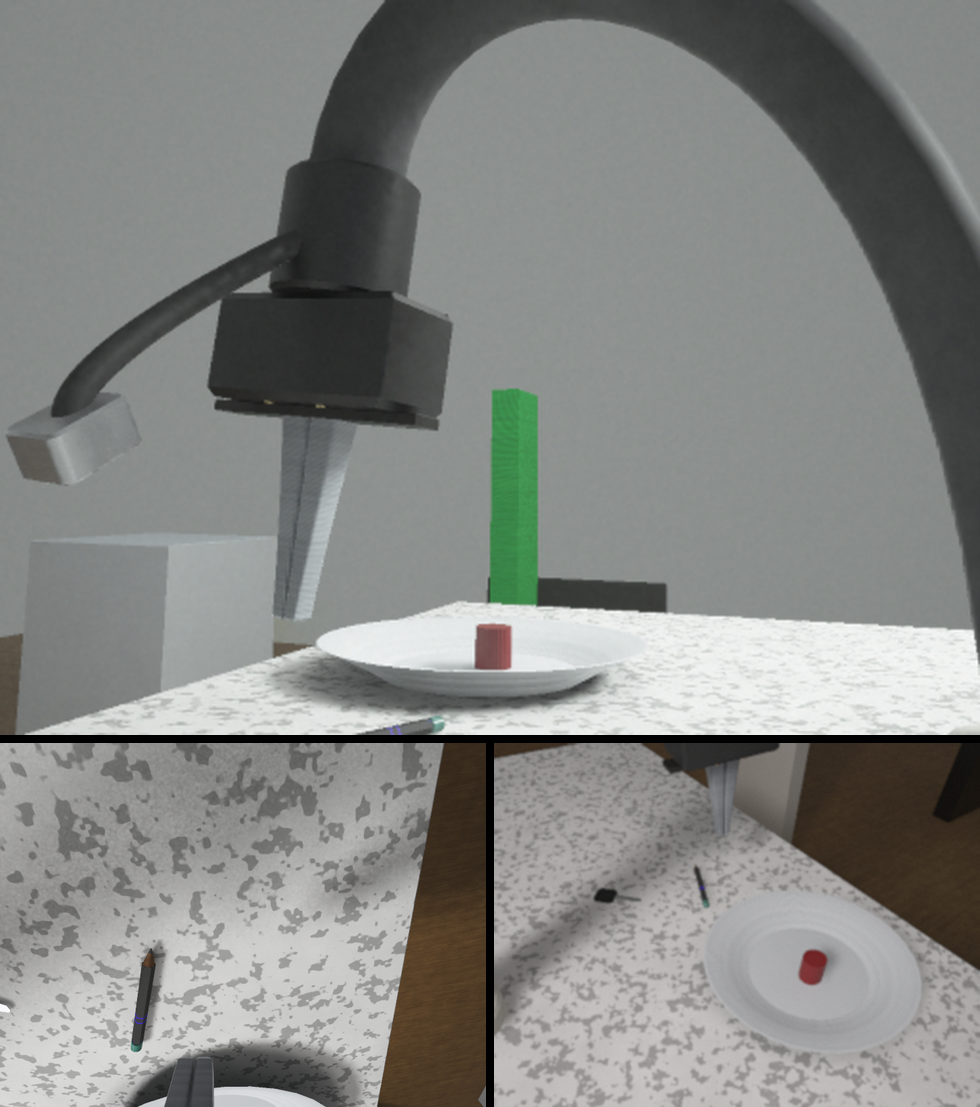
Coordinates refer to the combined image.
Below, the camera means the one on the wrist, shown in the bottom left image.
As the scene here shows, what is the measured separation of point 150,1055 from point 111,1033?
1.45 inches

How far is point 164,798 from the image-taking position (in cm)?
12.1

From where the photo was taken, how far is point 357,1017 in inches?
8.40

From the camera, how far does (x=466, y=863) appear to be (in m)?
1.057

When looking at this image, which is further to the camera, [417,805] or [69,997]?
[69,997]

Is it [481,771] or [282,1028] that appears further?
[481,771]

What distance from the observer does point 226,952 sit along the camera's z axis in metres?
0.168

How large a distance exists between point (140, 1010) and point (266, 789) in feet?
0.487

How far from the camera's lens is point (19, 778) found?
11.2cm

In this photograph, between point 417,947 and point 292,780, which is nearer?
point 292,780

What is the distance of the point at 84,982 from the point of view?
169 millimetres

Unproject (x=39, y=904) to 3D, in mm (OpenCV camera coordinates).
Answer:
(-104, -11, 141)

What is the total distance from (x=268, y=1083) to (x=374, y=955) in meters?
0.155

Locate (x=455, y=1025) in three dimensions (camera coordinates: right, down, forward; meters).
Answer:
(1.240, 0.589, 1.601)

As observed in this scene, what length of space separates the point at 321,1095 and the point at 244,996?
16.3 centimetres

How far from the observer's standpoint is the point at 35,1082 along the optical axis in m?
0.215

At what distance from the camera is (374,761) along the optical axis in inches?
4.81
